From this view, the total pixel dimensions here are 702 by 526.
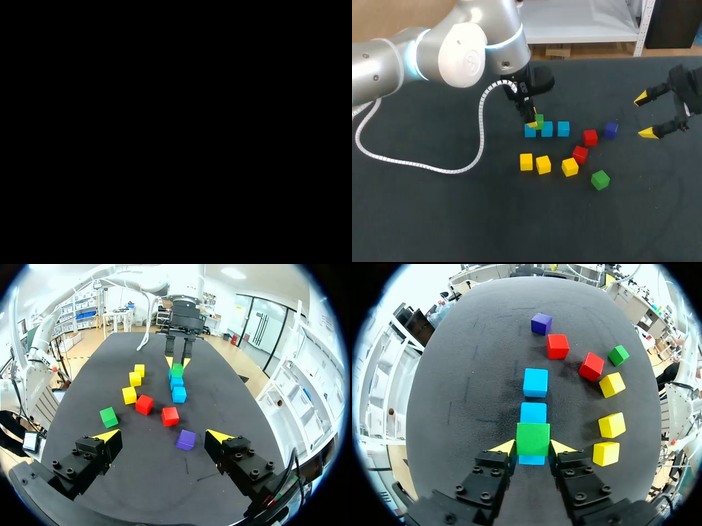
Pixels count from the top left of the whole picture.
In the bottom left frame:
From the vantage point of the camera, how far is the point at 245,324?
3.04 metres

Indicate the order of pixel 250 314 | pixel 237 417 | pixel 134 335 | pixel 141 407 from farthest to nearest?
pixel 250 314 > pixel 134 335 > pixel 237 417 > pixel 141 407

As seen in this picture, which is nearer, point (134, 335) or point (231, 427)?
point (231, 427)

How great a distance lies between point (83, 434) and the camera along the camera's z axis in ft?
0.63

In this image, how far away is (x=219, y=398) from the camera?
341mm

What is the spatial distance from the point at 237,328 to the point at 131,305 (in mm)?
4005

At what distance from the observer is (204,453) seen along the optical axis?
0.687ft

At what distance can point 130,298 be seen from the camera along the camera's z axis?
117.50 inches

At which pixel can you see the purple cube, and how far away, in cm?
(185, 438), 20.1 cm

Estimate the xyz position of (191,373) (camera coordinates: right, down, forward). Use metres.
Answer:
(0.086, -0.068, 0.416)

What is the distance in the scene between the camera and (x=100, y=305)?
2882 millimetres

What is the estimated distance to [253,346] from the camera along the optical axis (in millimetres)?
3020

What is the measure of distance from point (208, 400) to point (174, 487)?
0.25 meters

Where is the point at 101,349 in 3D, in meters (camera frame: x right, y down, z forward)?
(-0.324, -0.205, 0.472)

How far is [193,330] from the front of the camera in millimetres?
274

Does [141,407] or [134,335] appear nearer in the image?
[141,407]

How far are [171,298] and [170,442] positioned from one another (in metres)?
0.34

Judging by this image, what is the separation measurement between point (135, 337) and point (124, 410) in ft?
1.69
